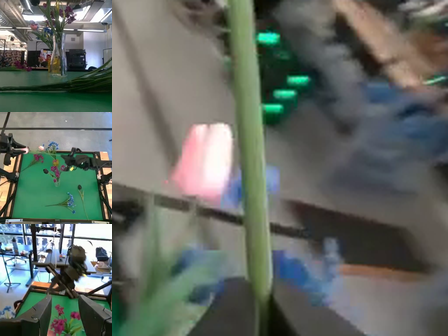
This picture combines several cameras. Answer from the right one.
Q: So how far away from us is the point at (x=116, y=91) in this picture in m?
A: Approximately 2.55 m
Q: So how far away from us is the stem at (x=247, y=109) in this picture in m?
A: Approximately 0.11 m
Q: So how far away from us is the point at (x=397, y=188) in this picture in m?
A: Approximately 3.91 m
